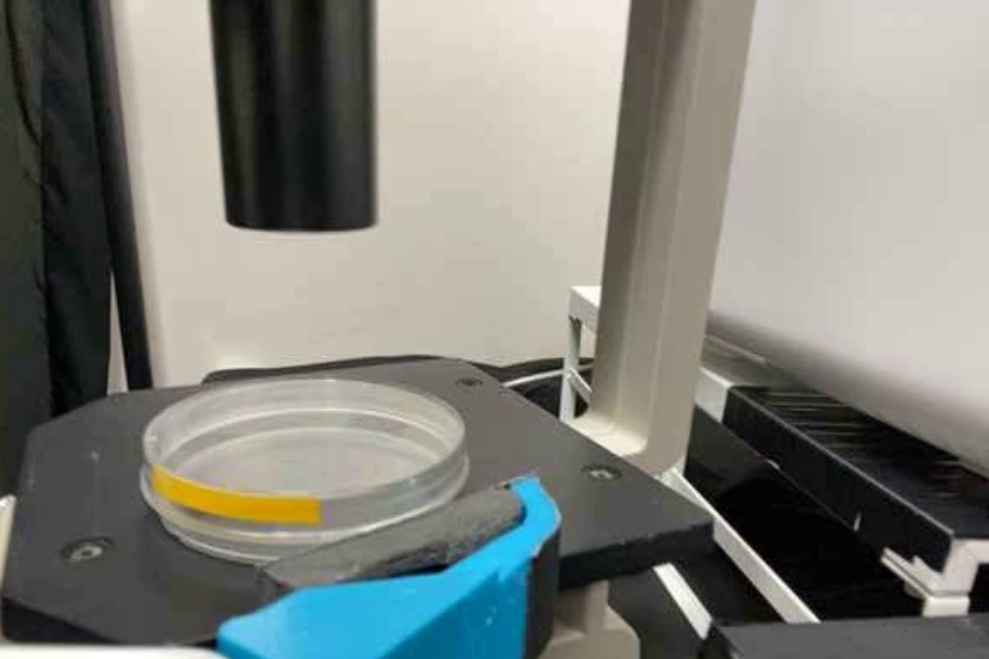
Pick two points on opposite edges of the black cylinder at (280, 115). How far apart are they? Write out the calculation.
Physical size ≈ 4.2 cm
Edge pixels: (218, 115), (375, 115)
Apparent size = 375 - 218 = 157 px
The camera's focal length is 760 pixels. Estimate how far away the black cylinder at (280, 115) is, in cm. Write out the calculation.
Distance = focal length * physical size / apparent size = 760 * 4.2 / 157 = 20.3 cm
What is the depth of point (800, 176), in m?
0.371
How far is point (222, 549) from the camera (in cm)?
18.8
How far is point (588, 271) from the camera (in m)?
1.016
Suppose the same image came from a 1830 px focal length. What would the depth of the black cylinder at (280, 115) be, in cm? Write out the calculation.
Distance = focal length * physical size / apparent size = 1830 * 4.2 / 157 = 49.0 cm
